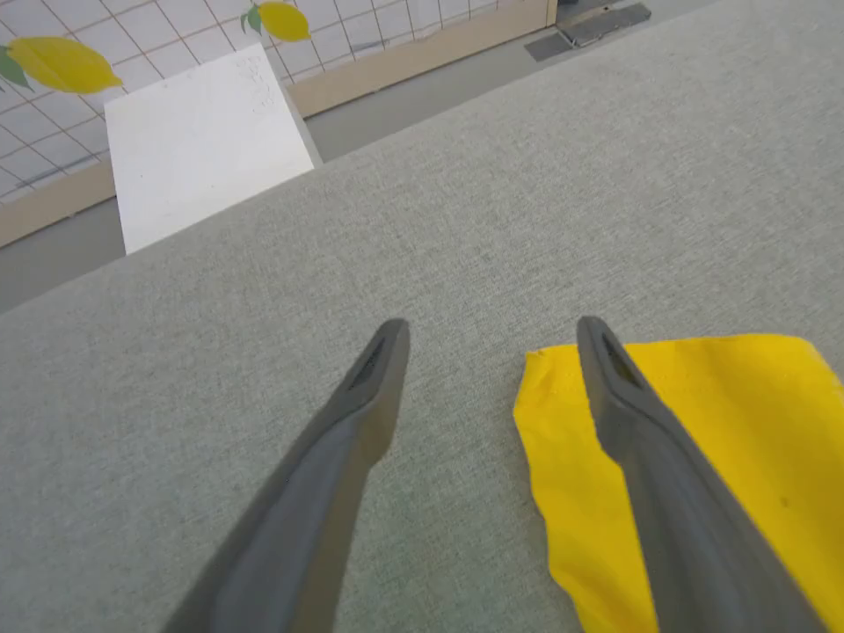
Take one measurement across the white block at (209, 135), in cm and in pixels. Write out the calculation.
Real size ~ 22.4 cm
Edge pixels: (114, 180), (289, 99)
Apparent size = sqrt((289 - 114)**2 + (180 - 99)**2) = 193 px
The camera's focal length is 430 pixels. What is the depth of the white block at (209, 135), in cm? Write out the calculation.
Depth = focal length * real size / apparent size = 430 * 22.4 / 193 = 49.9 cm
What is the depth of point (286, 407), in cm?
15.2
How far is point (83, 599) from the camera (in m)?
0.13
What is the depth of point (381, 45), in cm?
65.0
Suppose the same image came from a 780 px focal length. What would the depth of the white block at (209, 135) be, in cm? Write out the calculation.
Depth = focal length * real size / apparent size = 780 * 22.4 / 193 = 90.5 cm
